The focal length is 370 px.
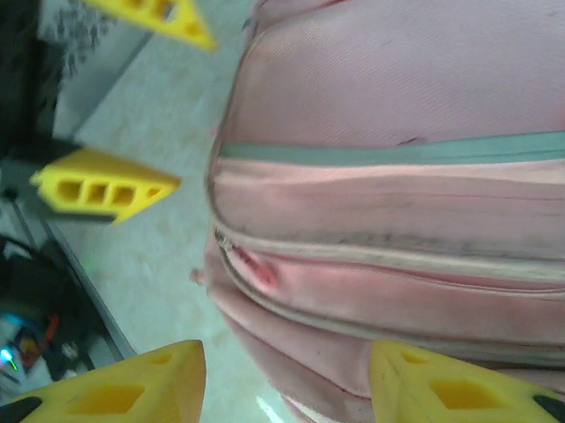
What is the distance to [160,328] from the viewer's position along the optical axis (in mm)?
324

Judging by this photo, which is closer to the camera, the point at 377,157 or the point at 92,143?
the point at 377,157

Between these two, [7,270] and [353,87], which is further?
[7,270]

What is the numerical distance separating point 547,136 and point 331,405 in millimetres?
139

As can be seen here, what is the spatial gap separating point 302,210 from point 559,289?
105mm

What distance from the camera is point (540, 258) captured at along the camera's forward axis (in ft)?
0.410

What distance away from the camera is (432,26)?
17.7 centimetres

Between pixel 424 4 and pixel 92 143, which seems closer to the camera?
pixel 424 4

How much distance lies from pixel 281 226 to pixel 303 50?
0.104 metres

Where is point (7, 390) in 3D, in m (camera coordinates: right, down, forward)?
(-0.295, 0.192, 0.395)

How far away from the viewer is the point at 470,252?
0.137 metres

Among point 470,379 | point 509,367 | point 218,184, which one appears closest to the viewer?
point 470,379

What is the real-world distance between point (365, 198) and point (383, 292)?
0.043 m

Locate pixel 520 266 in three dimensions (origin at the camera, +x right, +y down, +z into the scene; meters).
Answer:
(0.083, 0.019, 0.127)

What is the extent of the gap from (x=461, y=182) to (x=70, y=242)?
0.464 m

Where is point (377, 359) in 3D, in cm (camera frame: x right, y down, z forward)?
(2.2, 3.5, 8.7)

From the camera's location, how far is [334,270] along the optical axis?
18.5 centimetres

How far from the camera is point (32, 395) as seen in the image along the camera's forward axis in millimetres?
64

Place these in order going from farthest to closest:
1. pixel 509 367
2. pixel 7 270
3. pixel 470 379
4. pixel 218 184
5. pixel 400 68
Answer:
pixel 7 270, pixel 218 184, pixel 400 68, pixel 509 367, pixel 470 379

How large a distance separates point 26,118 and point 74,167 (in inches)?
1.49

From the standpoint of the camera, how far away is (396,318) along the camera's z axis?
161 millimetres

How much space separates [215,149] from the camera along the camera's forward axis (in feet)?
0.735

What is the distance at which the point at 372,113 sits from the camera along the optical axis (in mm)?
179
